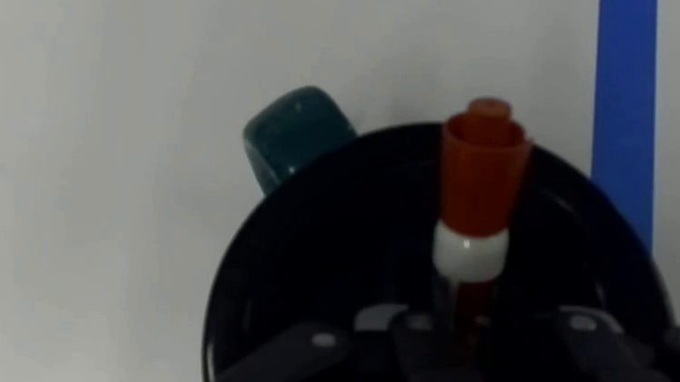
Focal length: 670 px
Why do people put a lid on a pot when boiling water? A lid traps heat so the water boils faster.
The red marker near (482, 182) is how far from the camera? Roughly 13.0cm
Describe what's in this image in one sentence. A wrist-camera view shows an orange-red marker-like item with a white band over a round black object, with a dark teal object partly hidden behind it and a blue strip on a pale surface.
does point (636, 374) sit closer to the lens than point (97, 16) does
Return a boolean. True
Range to point (14, 46)? Roughly 26.8cm
How far is point (502, 164) from the red marker near (482, 182)? Roughly 0.5cm
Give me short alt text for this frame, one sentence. Close-up from a gripper camera of colorful items on a pale tabletop.
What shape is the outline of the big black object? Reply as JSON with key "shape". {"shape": "round"}
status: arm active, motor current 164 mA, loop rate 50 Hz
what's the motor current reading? 164 mA
